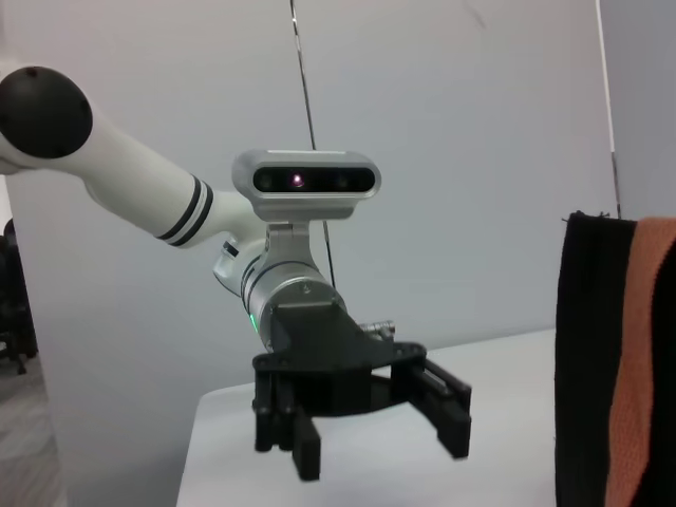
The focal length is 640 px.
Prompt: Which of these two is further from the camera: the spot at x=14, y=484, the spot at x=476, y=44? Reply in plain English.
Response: Between the spot at x=14, y=484 and the spot at x=476, y=44, the greater distance from the camera belongs to the spot at x=14, y=484.

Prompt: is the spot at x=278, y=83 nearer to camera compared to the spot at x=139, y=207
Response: no

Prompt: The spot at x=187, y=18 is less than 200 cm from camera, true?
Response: yes

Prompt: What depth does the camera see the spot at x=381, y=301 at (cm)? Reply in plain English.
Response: Along the camera's viewing axis, the spot at x=381, y=301 is 86.9 cm out.

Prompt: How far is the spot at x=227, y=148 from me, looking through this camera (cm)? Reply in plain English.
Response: The spot at x=227, y=148 has a depth from the camera of 82.0 cm.

